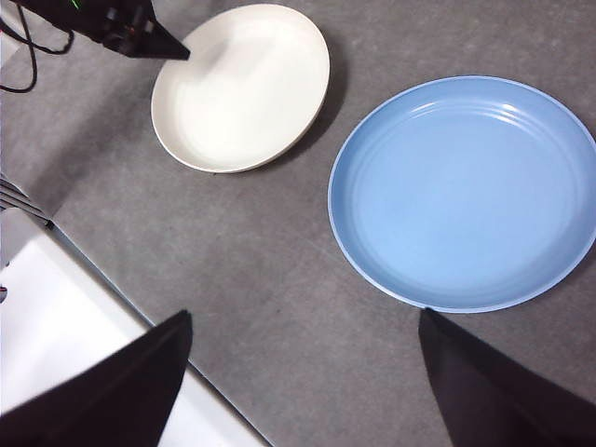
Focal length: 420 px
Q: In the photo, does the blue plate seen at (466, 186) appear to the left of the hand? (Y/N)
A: N
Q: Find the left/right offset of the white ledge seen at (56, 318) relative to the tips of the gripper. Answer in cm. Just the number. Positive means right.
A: -25.4
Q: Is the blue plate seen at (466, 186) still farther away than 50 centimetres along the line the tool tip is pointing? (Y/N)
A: N
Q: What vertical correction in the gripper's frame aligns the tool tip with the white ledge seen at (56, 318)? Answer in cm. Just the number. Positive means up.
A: -17.5
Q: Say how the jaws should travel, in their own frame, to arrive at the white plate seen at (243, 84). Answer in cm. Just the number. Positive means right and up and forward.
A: [-6.8, 4.6, 38.5]
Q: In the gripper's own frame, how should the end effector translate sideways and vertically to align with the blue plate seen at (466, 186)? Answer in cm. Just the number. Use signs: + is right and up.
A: [13.0, -2.5]
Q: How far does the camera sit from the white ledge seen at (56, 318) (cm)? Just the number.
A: 43.0
